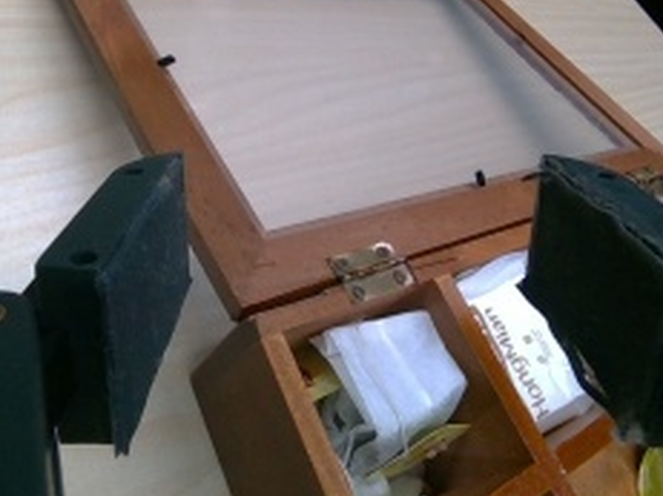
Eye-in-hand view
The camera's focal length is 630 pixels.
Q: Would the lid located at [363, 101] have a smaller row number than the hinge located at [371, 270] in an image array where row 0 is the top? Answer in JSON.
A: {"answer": "yes"}
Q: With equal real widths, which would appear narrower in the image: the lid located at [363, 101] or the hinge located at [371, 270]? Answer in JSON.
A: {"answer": "the lid"}
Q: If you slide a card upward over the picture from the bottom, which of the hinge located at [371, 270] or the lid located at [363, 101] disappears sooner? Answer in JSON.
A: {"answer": "the hinge"}
